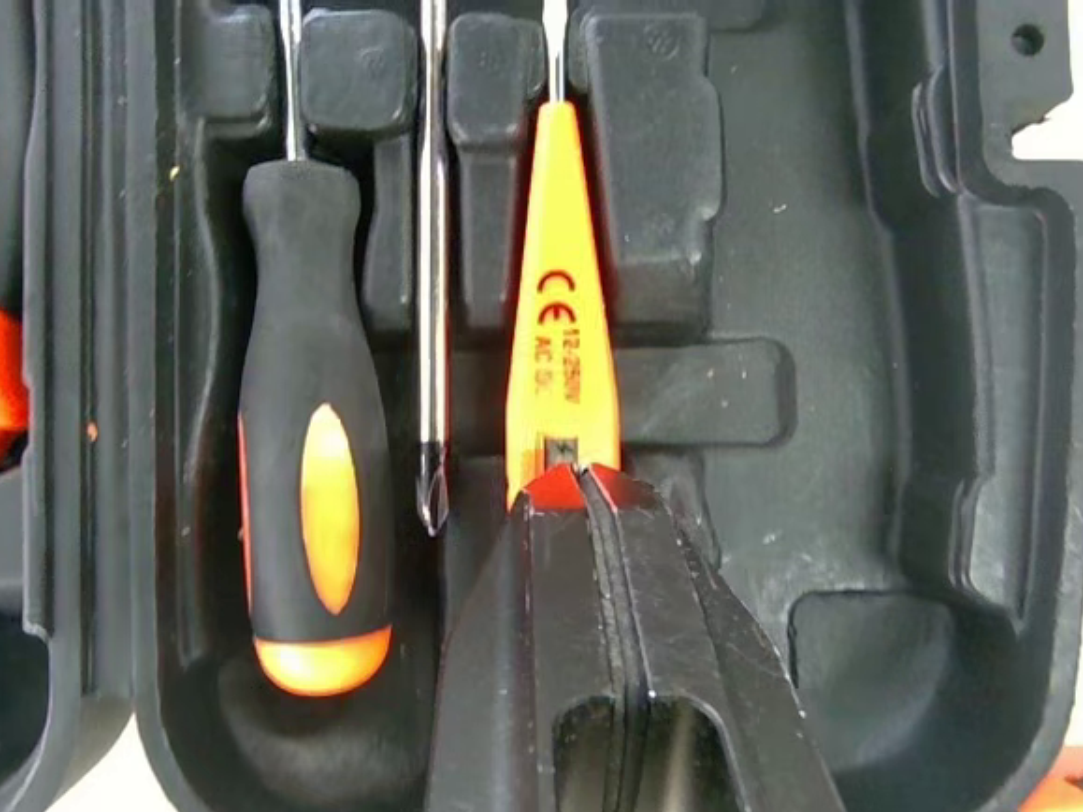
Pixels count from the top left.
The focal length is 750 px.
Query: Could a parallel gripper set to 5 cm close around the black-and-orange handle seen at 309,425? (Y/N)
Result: Y
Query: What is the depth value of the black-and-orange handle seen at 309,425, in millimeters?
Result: around 109 mm
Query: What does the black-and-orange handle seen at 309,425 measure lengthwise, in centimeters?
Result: around 8.0 cm
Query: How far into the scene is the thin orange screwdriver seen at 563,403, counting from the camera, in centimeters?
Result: around 11.2 cm
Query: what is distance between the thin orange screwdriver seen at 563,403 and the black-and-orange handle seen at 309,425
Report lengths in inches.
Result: around 1.5 in
